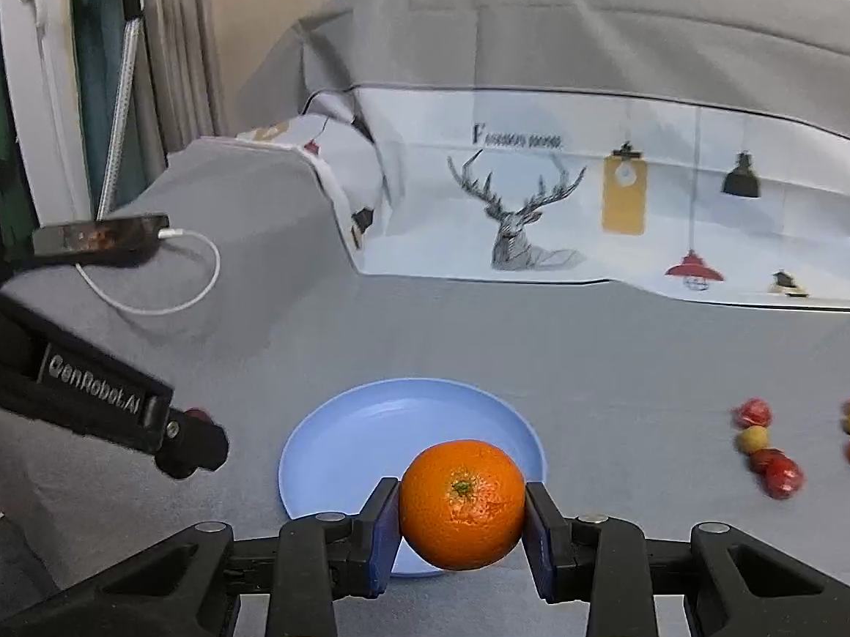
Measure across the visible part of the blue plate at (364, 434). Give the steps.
True span ≈ 19.5 cm
Opposite edges: (279, 462), (525, 420)
Span in pixels = √((525 − 279)² + (462 − 420)²) = 250 px
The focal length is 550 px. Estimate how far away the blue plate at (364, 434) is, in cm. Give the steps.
Distance = focal length × true span ÷ span in pixels = 550 × 19.5 ÷ 250 = 42.9 cm
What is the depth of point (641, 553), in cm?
8.4
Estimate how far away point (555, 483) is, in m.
0.413
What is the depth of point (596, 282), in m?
0.659
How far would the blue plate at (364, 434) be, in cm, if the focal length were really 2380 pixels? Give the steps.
Distance = focal length × true span ÷ span in pixels = 2380 × 19.5 ÷ 250 = 185.6 cm
